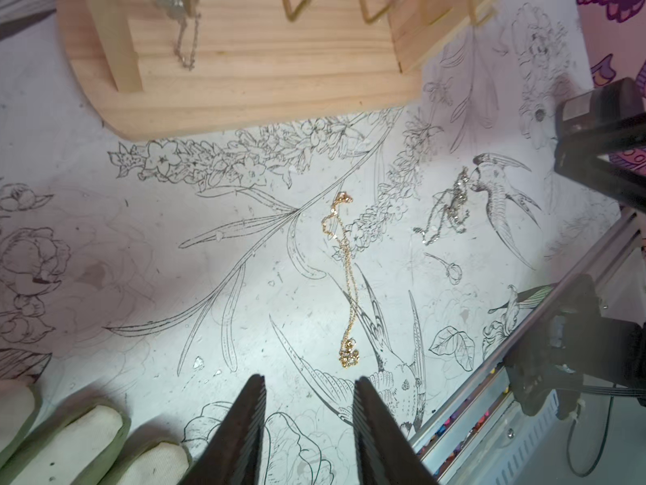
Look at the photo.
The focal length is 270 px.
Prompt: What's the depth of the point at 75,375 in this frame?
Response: 141 mm

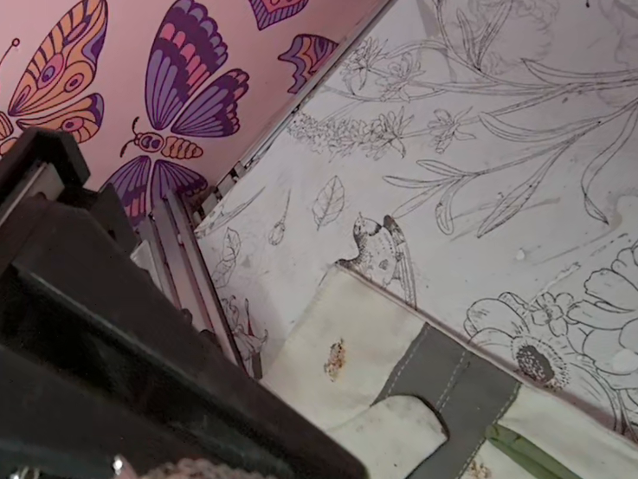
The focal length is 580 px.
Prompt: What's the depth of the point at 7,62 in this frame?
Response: 547 mm

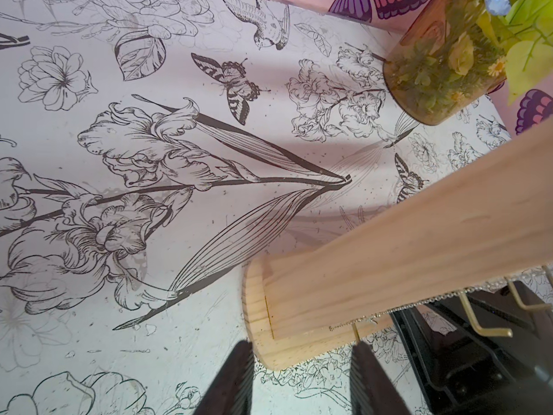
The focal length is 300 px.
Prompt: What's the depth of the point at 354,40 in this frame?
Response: 473 mm

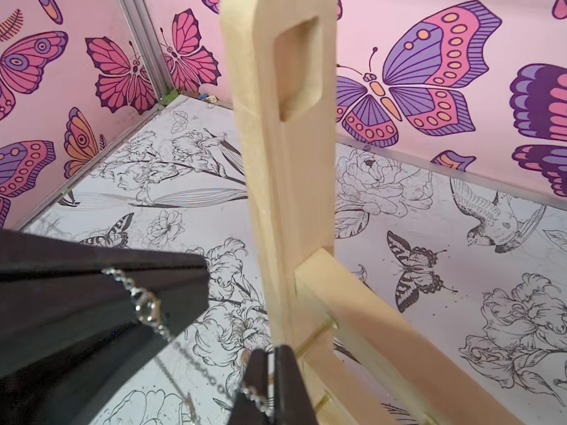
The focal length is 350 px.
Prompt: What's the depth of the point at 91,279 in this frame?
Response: 86 mm

